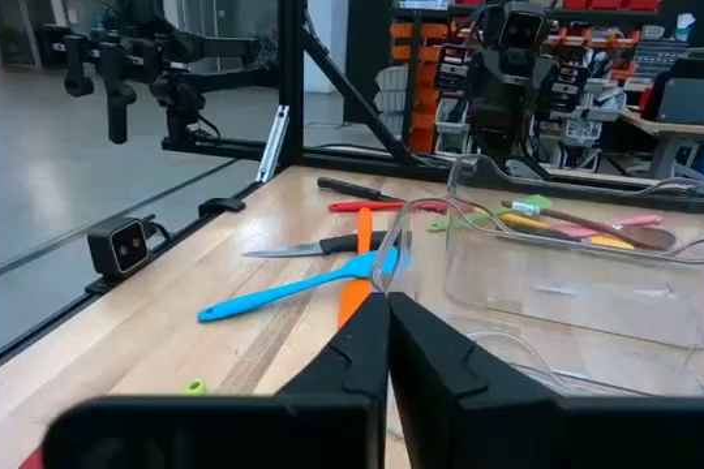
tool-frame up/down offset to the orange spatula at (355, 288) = Down: 4.9 in.
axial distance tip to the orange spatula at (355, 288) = 9.5 in.
